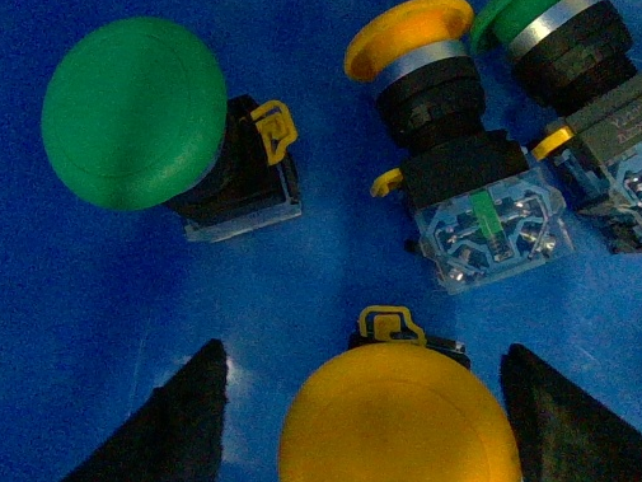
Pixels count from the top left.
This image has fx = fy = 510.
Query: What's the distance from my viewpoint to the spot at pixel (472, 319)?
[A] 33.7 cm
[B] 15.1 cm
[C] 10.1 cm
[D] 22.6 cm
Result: B
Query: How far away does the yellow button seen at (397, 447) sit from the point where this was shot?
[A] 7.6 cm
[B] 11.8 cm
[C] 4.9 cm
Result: A
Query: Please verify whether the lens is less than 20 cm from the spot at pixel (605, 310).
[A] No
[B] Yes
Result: B
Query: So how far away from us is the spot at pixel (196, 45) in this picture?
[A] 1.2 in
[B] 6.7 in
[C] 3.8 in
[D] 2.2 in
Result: C
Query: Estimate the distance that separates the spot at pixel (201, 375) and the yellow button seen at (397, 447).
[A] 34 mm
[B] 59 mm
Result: A
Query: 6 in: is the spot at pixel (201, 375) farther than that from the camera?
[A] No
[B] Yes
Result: A
